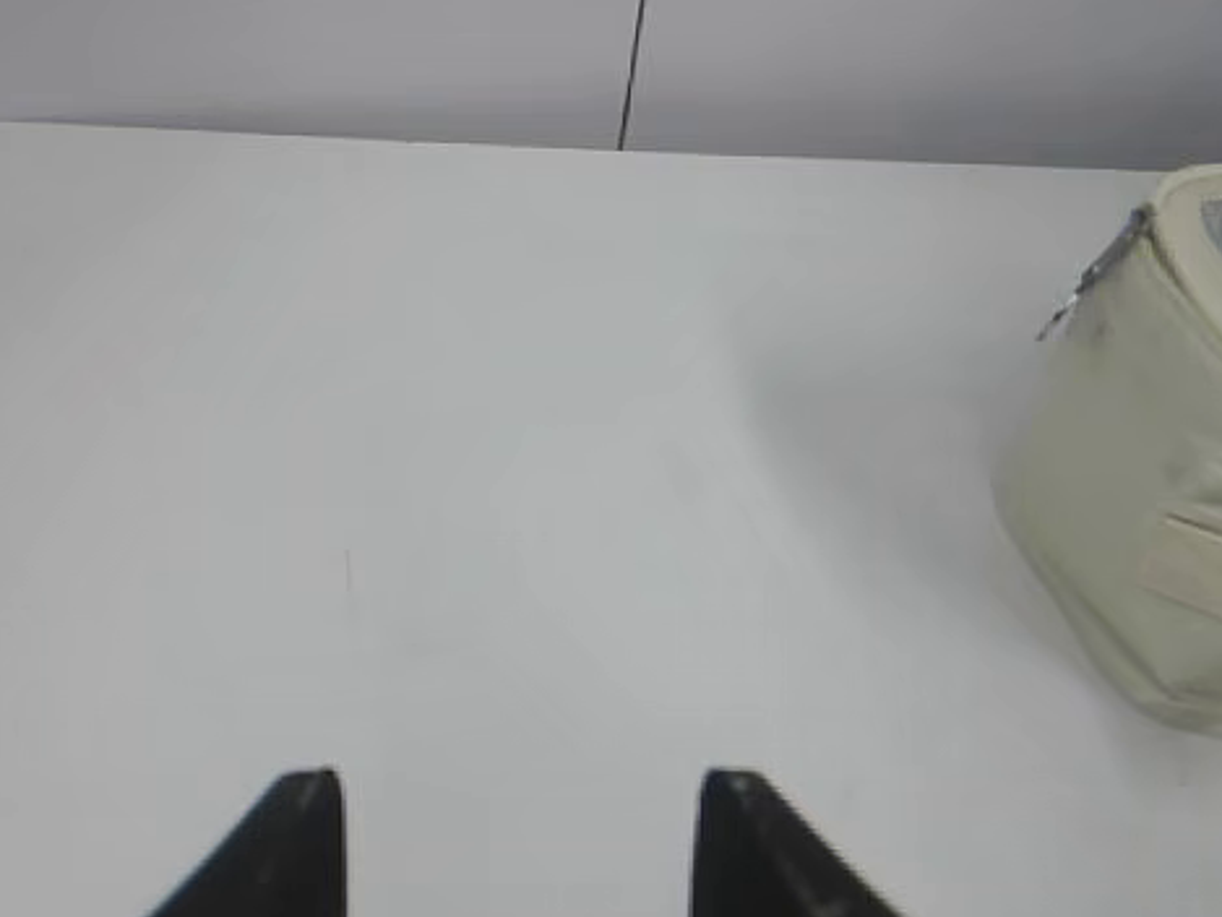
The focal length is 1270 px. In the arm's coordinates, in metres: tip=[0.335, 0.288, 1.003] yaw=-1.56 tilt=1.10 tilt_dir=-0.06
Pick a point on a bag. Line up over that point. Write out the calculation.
Bag: at (1181, 498)
Where the gripper would land: below the picture
Gap right in the picture ≈ 0.196 m
Gap up in the picture ≈ 0.179 m
Picture right, in the arm's axes = (cos(yaw), sin(yaw)) = (cos(-1.56), sin(-1.56)) = (0.011, -1.000)
Picture up, in the arm's axes = (-sin(yaw), cos(yaw)) = (1.000, 0.011)
Move = gap right × picture right + gap up × picture up = 0.196 × (0.011, -1.000) + 0.179 × (1.000, 0.011) = (0.181, -0.194) m
Goal = tip + move = (0.335, 0.288) + (0.181, -0.194) = (0.516, 0.094) m
Length of the move = √(0.181² + (-0.194)²) = 0.265 m
Lined up before the move (within 0.02 m)? 0.265 ≥ 0.02, so no
